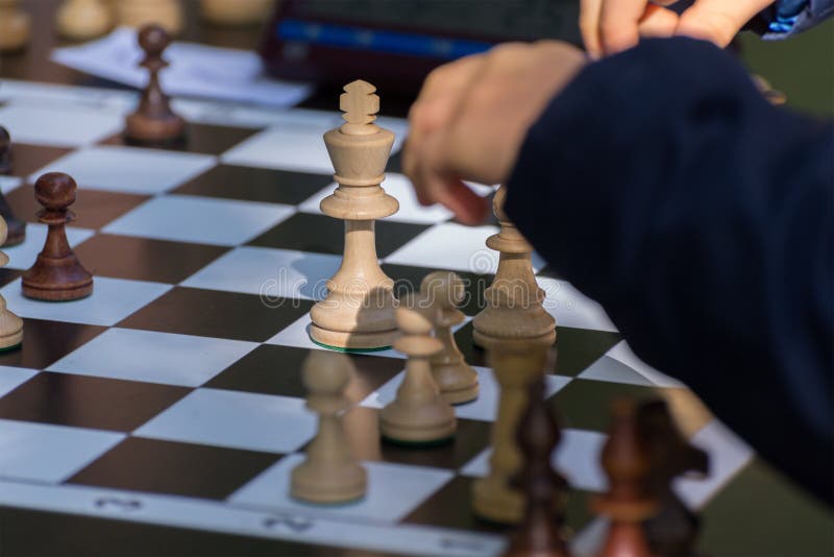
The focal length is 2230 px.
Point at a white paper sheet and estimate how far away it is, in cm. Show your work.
Position in the image: (184, 69)
Endpoints: (54, 50), (311, 92)
Apparent size = √((311 - 54)² + (92 - 50)²) = 260 px
True size ≈ 13.7 cm
Distance = focal length × true size / apparent size = 2230 × 13.7 / 260 = 117.5 cm
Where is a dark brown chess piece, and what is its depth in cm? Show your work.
Position in the image: (56, 248)
Endpoints: (54, 172), (57, 300)
Apparent size = √((57 - 54)² + (300 - 172)²) = 128 px
True size ≈ 4.7 cm
Distance = focal length × true size / apparent size = 2230 × 4.7 / 128 = 81.9 cm
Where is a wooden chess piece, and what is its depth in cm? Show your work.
Position in the image: (358, 210)
Endpoints: (356, 347), (360, 80)
Apparent size = √((360 - 356)² + (347 - 80)²) = 267 px
True size ≈ 9.4 cm
Distance = focal length × true size / apparent size = 2230 × 9.4 / 267 = 78.5 cm
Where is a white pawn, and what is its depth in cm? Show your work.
Position in the image: (329, 437)
Endpoints: (326, 352), (329, 502)
Apparent size = √((329 - 326)² + (502 - 352)²) = 150 px
True size ≈ 4.4 cm
Distance = focal length × true size / apparent size = 2230 × 4.4 / 150 = 65.4 cm
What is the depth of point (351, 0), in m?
1.175
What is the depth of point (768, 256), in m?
0.529
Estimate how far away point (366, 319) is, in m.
0.772
